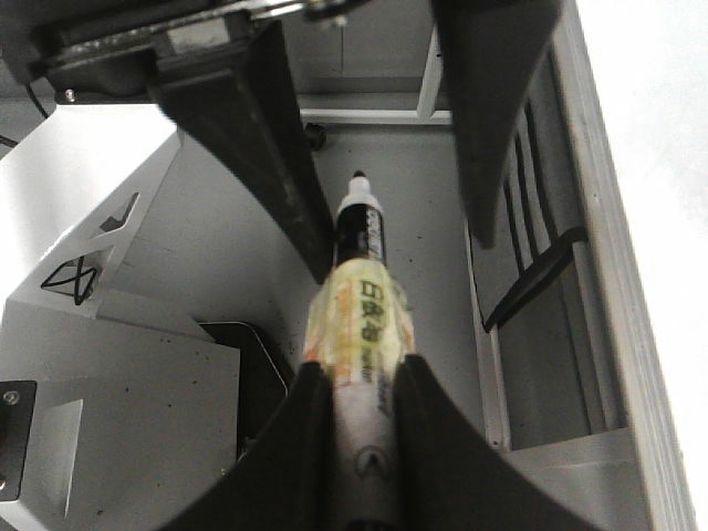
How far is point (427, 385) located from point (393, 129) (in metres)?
1.255

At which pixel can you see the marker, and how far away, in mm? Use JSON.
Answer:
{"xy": [358, 304], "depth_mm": 124}

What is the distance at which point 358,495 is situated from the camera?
0.290 feet

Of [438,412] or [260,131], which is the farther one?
[260,131]

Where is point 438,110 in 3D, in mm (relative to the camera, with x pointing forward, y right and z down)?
(1257, 185, -333)

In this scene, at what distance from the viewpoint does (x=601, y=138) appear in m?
0.319

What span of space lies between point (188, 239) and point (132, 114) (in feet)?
2.594

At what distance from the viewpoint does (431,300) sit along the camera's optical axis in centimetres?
113.8

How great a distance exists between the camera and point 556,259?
46.2 centimetres

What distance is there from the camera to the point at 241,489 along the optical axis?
7.0 centimetres

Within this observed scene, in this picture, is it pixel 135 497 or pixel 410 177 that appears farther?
pixel 410 177

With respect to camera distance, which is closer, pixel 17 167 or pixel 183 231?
pixel 17 167

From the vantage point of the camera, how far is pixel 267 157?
4.93 inches

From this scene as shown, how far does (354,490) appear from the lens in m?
0.089

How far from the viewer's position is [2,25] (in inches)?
4.67

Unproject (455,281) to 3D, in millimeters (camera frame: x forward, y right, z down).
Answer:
(1153, 206, 59)

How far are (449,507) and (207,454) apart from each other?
75.0cm

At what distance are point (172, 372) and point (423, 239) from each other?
0.662 metres
